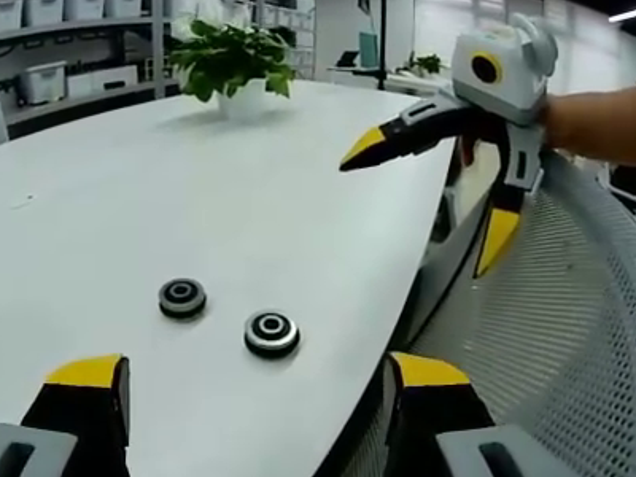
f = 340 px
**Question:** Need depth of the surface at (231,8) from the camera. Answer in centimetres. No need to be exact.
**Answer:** Roughly 142 cm.

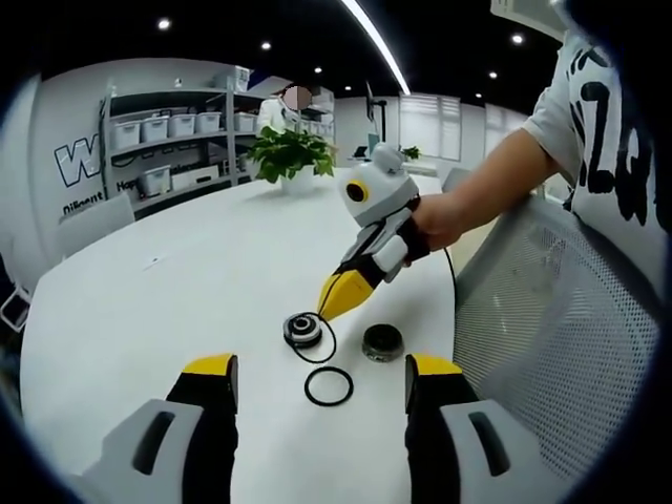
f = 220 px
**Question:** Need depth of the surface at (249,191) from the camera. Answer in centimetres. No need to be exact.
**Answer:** Roughly 105 cm.

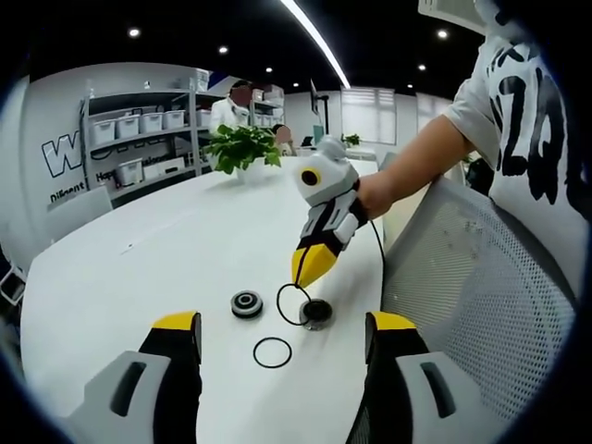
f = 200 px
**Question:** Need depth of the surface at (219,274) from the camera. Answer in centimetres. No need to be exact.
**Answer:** Roughly 32 cm.

